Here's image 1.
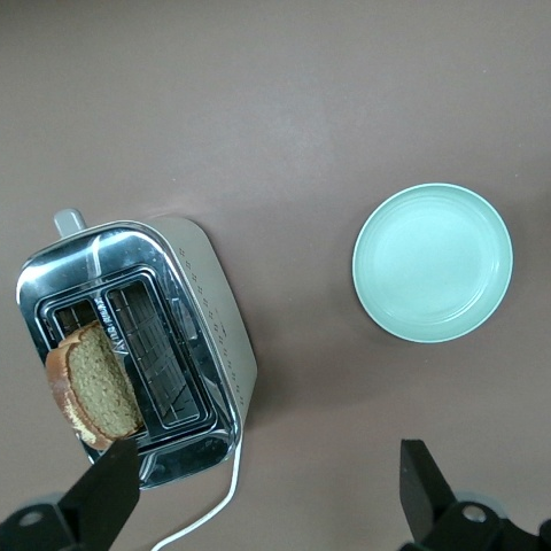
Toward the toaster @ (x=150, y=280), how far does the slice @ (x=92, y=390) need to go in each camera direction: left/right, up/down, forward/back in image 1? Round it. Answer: 5 cm right, 9 cm up, 1 cm forward
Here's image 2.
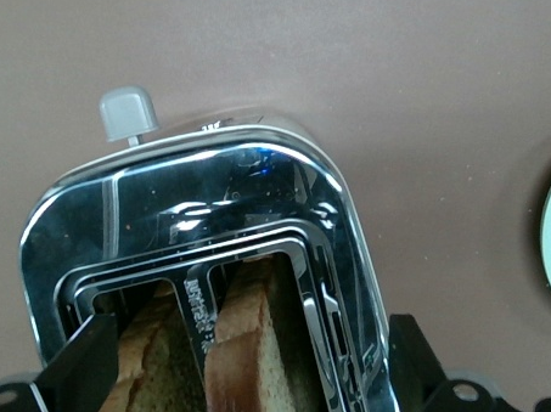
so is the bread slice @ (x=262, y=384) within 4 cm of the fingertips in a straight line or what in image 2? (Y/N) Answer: Y
